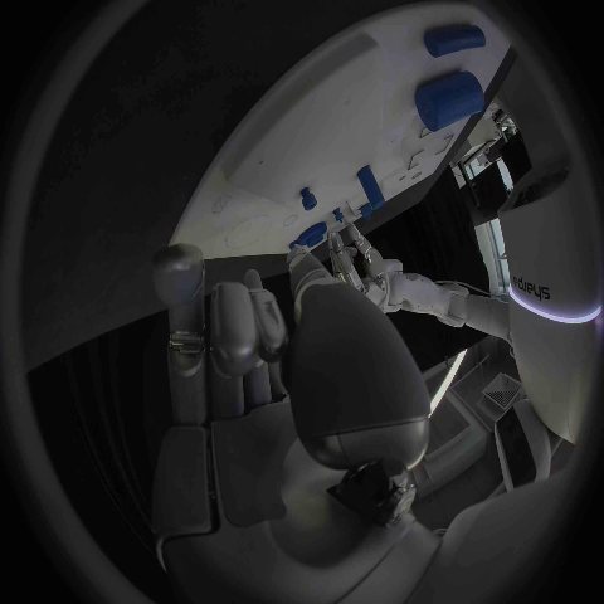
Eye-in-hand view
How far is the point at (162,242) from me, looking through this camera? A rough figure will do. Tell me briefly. Close to 12 cm.
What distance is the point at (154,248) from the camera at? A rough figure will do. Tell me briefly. Somewhere near 11 cm.
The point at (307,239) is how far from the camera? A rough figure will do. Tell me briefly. About 29 cm from the camera.
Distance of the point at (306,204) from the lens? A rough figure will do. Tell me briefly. The point at (306,204) sits about 14 cm away.
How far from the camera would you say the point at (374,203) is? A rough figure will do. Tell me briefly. 15 cm or so.
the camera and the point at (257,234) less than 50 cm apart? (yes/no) yes
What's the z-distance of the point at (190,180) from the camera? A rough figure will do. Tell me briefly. Estimated at 9 cm.
